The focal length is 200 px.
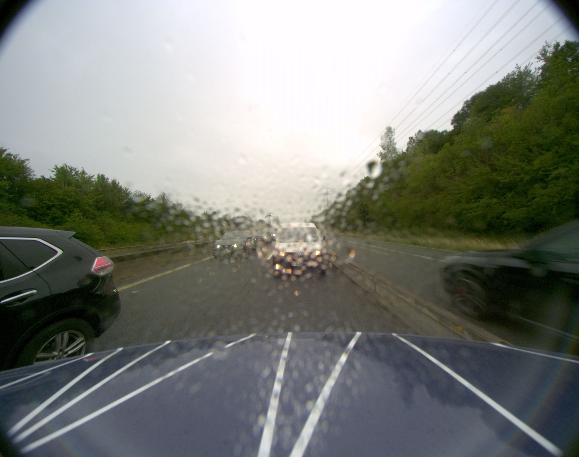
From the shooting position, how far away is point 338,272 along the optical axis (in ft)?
23.0

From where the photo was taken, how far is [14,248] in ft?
6.43

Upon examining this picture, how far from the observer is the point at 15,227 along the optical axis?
2138cm

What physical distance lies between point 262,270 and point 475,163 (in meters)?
19.0

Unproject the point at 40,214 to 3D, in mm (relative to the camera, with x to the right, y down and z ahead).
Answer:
(-32878, -2185, 26673)

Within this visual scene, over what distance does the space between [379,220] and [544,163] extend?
1914 cm

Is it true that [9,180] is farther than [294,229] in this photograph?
Yes

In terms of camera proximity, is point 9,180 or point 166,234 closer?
point 9,180

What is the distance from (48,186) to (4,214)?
24.1 ft

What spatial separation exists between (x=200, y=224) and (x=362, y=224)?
58.0 m

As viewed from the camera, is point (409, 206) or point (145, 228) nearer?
point (409, 206)

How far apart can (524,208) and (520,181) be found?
2285mm

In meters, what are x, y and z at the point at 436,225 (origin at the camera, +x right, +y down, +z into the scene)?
(13.24, -0.47, 18.49)

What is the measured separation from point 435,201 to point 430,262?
13250mm

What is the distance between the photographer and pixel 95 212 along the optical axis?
32330 millimetres

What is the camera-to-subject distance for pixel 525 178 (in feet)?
35.8

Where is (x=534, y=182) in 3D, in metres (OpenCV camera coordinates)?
(13.14, -2.62, 10.97)

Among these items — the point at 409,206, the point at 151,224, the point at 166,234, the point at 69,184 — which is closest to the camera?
the point at 409,206

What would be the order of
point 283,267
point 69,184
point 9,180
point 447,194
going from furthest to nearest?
1. point 69,184
2. point 9,180
3. point 447,194
4. point 283,267

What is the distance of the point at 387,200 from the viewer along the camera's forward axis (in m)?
32.4

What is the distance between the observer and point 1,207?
76.3 feet

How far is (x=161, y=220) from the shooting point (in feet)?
174

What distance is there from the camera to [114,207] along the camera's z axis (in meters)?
39.9
